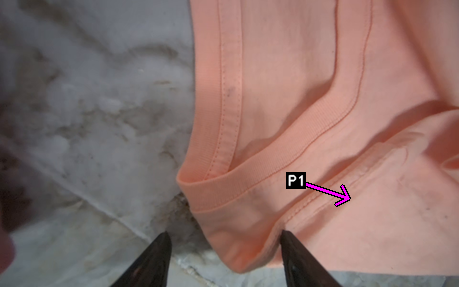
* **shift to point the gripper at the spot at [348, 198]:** Right by 7.7 centimetres and up by 1.7 centimetres.
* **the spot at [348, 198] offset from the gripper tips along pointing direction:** 1.5 centimetres.
